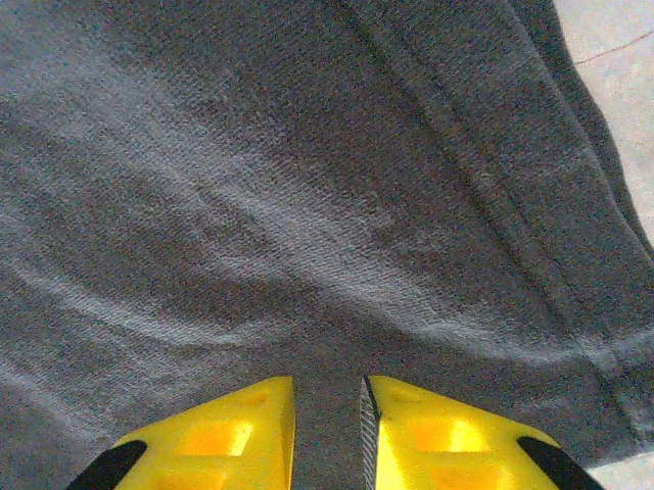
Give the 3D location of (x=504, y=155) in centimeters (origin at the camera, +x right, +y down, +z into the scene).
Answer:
(3.8, -1.9, 8.3)

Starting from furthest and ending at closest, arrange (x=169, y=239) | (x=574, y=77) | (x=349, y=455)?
(x=349, y=455), (x=169, y=239), (x=574, y=77)

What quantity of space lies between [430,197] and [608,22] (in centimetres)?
4.4

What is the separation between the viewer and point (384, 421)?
6.8 cm

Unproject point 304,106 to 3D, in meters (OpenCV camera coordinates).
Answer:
(-0.004, -0.029, 0.082)

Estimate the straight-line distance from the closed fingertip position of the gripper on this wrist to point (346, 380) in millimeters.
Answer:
20

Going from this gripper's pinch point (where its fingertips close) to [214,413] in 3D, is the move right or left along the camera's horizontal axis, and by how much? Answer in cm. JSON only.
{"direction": "left", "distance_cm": 2.1}

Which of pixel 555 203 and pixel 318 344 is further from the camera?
pixel 318 344

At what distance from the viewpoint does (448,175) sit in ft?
0.28

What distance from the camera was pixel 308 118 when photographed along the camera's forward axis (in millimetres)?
83

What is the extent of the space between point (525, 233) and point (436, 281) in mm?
22

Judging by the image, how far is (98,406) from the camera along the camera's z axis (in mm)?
121

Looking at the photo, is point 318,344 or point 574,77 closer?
point 574,77

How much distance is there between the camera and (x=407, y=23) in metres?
0.07

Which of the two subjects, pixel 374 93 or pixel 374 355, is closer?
pixel 374 93

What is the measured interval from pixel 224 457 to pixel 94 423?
9.0 cm

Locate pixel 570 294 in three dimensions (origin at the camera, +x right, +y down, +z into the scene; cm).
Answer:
(5.9, 1.1, 9.5)

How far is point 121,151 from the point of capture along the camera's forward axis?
0.291 ft

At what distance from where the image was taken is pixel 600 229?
88 mm

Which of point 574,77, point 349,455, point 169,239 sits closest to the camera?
point 574,77

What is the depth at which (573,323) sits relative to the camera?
0.10 metres

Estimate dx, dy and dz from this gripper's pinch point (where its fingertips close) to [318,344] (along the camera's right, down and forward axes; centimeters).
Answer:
(-0.3, -0.9, 1.5)

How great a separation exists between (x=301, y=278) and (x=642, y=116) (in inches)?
3.08

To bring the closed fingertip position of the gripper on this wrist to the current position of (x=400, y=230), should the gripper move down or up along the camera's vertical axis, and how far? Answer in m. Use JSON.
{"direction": "up", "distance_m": 0.039}

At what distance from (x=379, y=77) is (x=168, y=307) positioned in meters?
0.08

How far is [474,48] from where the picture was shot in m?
0.08
